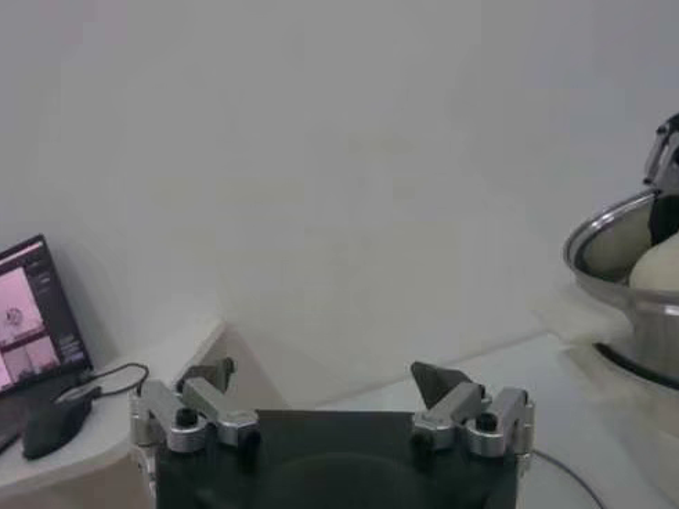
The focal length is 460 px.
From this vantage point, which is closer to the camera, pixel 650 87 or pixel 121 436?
pixel 121 436

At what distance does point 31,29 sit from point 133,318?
50.2 centimetres

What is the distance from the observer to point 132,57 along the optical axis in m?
0.687

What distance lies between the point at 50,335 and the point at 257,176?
469 millimetres

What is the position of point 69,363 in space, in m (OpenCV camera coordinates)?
(-0.477, 0.192, 0.766)

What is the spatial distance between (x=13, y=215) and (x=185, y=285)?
34.0 cm

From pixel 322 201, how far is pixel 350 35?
242 mm

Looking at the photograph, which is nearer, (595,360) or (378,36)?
(595,360)

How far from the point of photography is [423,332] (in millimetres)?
747

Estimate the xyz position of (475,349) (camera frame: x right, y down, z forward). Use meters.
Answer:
(0.215, 0.152, 0.745)

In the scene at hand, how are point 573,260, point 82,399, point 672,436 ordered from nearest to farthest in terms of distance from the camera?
point 672,436
point 573,260
point 82,399

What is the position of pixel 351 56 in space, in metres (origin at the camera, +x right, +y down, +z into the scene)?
(0.017, -0.287, 0.661)

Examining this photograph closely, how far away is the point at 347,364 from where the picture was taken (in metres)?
0.771

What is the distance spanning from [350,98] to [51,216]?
550 mm

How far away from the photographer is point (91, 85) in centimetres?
70.1

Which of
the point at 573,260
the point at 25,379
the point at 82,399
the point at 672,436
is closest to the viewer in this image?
the point at 672,436

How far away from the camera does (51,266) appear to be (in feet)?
2.439

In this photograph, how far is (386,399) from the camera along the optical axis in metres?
0.724

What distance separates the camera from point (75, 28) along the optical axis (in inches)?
26.92

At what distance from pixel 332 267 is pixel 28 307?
0.545 m

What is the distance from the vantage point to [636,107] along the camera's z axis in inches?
25.34

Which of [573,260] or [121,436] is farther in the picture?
[121,436]

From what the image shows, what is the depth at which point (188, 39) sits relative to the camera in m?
0.674
